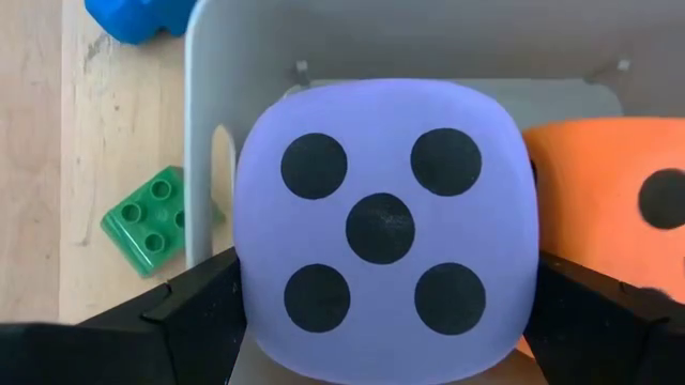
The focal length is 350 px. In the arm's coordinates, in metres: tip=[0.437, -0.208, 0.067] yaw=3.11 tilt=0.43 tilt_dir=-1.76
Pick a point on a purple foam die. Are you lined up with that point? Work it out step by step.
Purple foam die: at (383, 227)
Spot straight below the gripper: (377, 253)
Offset right in the image: about -0.003 m
Offset up in the image: about 0.009 m
Image right, in the arm's axes = (cos(yaw), sin(yaw)) = (cos(3.11), sin(3.11)) = (-1.000, 0.032)
Image up, in the arm's axes = (-sin(yaw), cos(yaw)) = (-0.032, -1.000)
Move = offset right * image right + offset up * image up = -0.003 * (-1.000, 0.032) + 0.009 * (-0.032, -1.000) = (0.003, -0.009) m
New position = tip + move = (0.437, -0.208) + (0.003, -0.009) = (0.440, -0.217) m
Distance to move = sqrt(0.003^2 + (-0.009)^2) = 0.009 m
Lined up (within 0.02 m)? 0.009 < 0.02, so yes
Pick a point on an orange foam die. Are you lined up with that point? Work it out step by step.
Orange foam die: at (615, 214)
Spot straight below the gripper: (377, 253)
Offset right in the image: about 0.062 m
Offset up in the image: about 0.013 m
Image right, in the arm's axes = (cos(yaw), sin(yaw)) = (cos(3.11), sin(3.11)) = (-1.000, 0.032)
Image up, in the arm's axes = (-sin(yaw), cos(yaw)) = (-0.032, -1.000)
Move = offset right * image right + offset up * image up = 0.062 * (-1.000, 0.032) + 0.013 * (-0.032, -1.000) = (-0.062, -0.011) m
New position = tip + move = (0.437, -0.208) + (-0.062, -0.011) = (0.375, -0.219) m
Distance to move = sqrt((-0.062)^2 + (-0.011)^2) = 0.063 m
Lined up (within 0.02 m)? 0.063 >= 0.02, so no
